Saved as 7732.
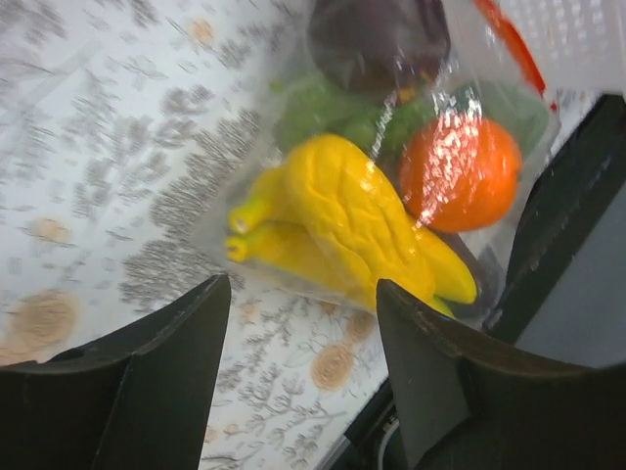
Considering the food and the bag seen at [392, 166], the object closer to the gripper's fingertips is the bag.
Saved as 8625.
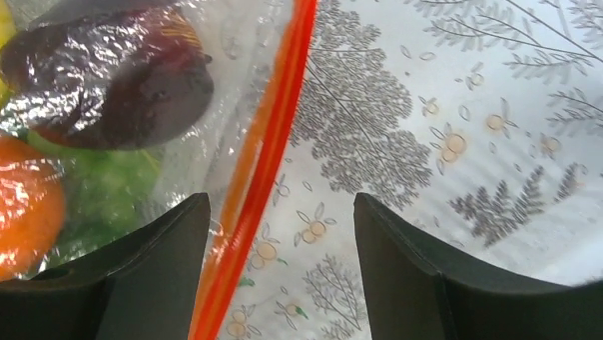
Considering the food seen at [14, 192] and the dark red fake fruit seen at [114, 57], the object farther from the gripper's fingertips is the food.
